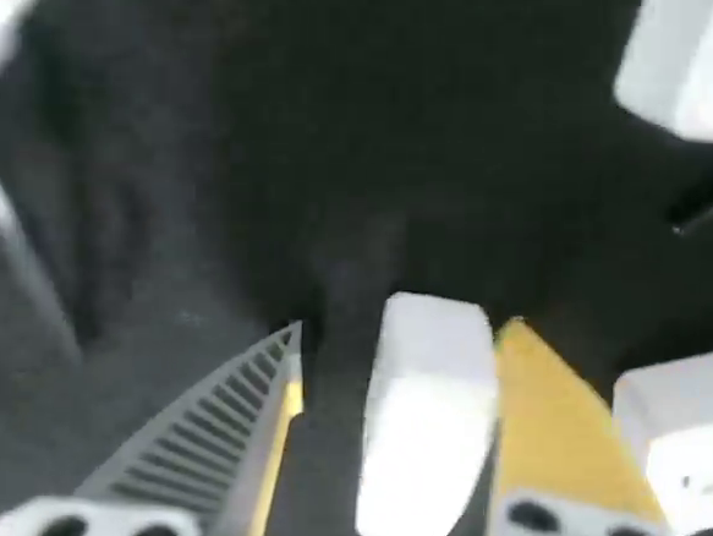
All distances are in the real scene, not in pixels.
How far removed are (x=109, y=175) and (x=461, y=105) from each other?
0.207ft

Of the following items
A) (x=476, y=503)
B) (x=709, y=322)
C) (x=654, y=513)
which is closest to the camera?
(x=654, y=513)

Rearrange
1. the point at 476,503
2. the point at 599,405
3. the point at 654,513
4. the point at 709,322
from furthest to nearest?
the point at 476,503, the point at 709,322, the point at 599,405, the point at 654,513

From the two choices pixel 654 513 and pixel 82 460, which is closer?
pixel 654 513

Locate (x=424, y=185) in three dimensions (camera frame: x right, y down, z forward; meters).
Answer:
(0.013, -0.015, 0.103)

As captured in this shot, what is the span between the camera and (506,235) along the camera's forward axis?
11.0 centimetres

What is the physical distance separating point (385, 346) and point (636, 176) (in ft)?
0.184

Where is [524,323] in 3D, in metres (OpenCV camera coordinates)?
(0.036, 0.012, 0.122)

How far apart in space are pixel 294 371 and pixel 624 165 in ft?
0.239

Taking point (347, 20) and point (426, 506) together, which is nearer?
point (347, 20)

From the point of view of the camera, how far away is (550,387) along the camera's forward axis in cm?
10.3

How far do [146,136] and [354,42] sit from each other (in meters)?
0.039

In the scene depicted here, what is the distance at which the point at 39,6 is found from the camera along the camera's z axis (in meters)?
0.082

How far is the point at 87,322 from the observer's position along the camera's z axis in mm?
115

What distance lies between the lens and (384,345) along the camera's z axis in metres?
0.109

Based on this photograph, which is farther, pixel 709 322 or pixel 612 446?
pixel 709 322

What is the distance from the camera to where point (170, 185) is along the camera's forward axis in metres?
0.100

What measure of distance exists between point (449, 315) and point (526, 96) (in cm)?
4.3

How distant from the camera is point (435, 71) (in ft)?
0.301

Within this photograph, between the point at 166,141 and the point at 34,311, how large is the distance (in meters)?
0.049

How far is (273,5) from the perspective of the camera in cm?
8.5

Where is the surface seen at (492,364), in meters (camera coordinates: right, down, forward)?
(0.025, 0.017, 0.103)

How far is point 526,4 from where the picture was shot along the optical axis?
0.285 feet
